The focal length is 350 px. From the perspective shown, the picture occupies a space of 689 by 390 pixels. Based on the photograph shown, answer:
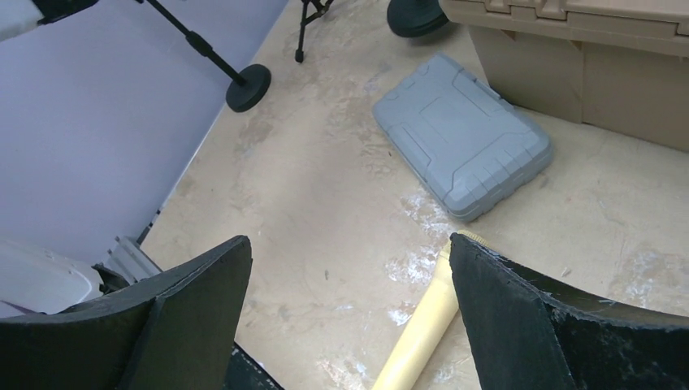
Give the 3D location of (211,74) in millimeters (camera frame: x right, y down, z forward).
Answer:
(-303, -273, 763)

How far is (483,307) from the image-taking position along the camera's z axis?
111mm

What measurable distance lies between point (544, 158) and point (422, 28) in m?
0.245

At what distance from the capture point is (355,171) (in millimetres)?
492

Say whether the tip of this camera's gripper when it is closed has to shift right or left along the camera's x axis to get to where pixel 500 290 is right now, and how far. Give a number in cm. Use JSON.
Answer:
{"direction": "right", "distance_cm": 4.4}

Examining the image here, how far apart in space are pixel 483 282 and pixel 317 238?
379 mm

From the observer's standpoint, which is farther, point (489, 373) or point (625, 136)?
point (625, 136)

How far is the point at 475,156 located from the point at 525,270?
0.274 m

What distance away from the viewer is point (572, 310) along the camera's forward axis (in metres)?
0.071

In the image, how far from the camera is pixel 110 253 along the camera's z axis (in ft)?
2.367

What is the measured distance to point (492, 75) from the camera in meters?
0.378

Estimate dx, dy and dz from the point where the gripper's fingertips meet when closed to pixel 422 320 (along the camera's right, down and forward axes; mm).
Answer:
(70, 88, 185)

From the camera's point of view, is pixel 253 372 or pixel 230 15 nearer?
pixel 253 372

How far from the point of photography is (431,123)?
399 mm

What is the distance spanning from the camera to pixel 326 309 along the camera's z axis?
1.409 ft

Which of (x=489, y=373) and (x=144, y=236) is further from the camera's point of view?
(x=144, y=236)

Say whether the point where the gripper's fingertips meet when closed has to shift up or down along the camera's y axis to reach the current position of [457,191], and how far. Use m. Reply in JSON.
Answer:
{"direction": "up", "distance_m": 0.035}

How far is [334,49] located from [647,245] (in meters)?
0.533

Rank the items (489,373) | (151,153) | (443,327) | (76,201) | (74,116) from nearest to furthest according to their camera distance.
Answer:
(489,373), (443,327), (74,116), (76,201), (151,153)

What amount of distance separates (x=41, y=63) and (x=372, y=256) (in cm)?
61.2

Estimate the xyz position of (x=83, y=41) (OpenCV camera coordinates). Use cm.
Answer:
(-45.4, -26.8, 59.1)

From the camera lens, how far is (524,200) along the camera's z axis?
364mm

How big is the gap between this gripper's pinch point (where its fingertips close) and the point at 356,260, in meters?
0.291

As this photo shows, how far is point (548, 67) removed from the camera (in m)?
0.309

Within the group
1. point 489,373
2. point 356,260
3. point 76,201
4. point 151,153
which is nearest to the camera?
point 489,373

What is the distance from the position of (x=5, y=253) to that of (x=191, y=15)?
55.1 cm

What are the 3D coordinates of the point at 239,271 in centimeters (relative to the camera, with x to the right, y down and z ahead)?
(-4.2, 2.7, 13.2)
